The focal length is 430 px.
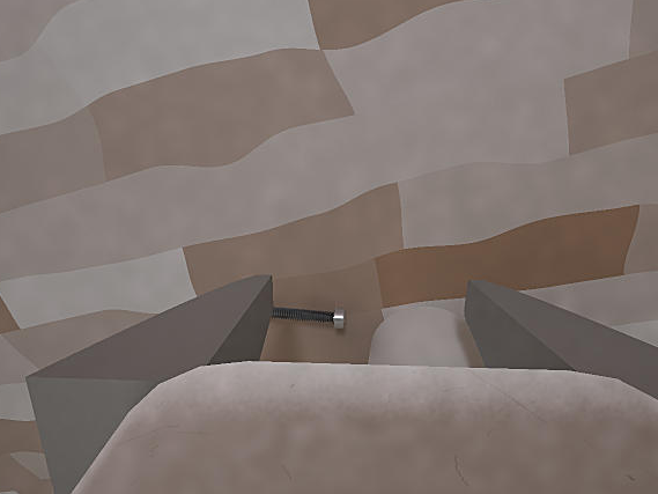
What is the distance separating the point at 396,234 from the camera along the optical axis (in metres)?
0.184

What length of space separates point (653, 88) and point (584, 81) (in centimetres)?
2.4

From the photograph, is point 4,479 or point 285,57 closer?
point 285,57

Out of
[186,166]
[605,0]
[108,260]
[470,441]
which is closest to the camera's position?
[470,441]

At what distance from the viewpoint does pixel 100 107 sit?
0.553ft

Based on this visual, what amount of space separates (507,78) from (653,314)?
0.422ft

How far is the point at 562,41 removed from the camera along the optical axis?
0.144 m

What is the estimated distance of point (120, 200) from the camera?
0.187m

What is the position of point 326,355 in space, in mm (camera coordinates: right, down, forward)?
(-1, 56, 220)

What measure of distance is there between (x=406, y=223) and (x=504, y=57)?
0.070 metres

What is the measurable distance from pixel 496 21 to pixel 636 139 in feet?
0.224

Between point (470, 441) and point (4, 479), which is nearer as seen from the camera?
point (470, 441)

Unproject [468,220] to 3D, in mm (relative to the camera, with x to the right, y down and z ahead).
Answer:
(58, -11, 178)

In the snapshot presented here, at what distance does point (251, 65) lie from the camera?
157 mm

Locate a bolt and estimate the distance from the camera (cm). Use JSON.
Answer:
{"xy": [310, 315], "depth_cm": 20.1}

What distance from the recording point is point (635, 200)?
0.168 m

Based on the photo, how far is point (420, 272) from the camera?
192mm

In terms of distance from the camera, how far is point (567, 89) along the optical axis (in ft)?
0.496
